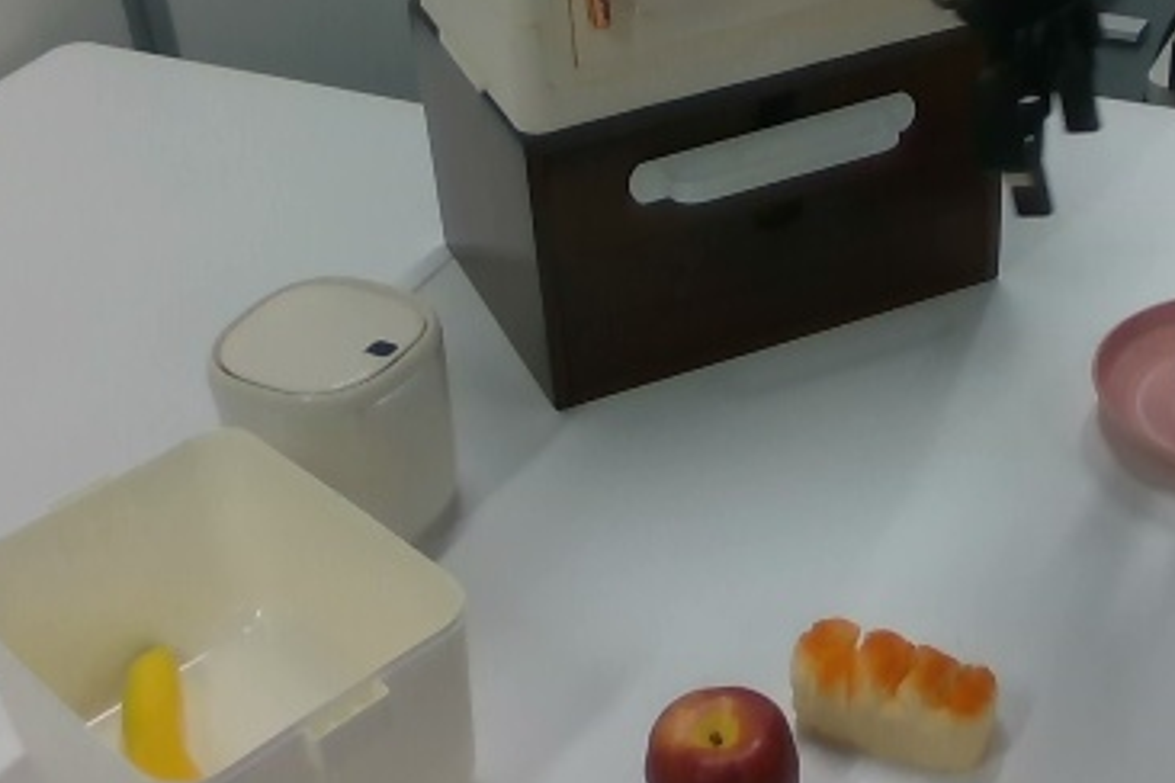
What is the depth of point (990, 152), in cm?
107.6
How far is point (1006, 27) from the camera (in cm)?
106.3
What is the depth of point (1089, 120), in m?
1.169
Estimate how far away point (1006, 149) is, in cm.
107.4
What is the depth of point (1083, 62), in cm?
114.1
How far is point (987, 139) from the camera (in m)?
1.072
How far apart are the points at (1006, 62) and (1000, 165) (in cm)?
5.6
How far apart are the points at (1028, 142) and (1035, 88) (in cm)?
3.2
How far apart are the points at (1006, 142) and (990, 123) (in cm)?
3.2
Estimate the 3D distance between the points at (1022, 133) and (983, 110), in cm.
2.4
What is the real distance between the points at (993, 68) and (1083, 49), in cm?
10.0
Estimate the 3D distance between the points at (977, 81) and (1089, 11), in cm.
13.4
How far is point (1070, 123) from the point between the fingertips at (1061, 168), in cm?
4.4
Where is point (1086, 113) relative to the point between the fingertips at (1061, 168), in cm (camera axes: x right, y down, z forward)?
2.0, -3.4, 2.2
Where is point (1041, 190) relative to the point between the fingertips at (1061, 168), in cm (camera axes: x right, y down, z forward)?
-2.1, 1.5, -4.6
